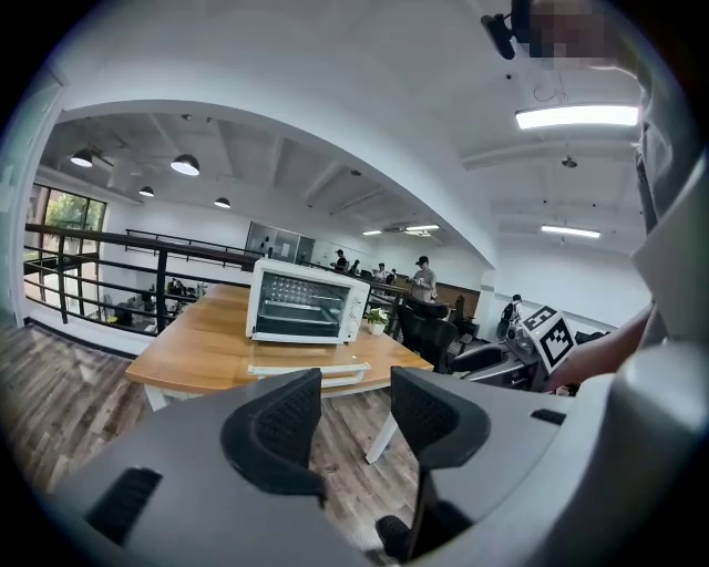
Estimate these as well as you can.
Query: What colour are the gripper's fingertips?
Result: Black.
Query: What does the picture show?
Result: A wide-angle view from a gripper facing a small countertop appliance on a table, in a bright indoor space with people in the background.
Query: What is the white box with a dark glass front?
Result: It is a toaster oven.
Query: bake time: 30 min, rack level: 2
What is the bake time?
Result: The bake time is 30 minutes.
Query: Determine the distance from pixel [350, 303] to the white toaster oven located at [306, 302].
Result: 10.6 inches
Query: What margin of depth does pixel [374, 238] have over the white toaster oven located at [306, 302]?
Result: 182.4 inches more distance.
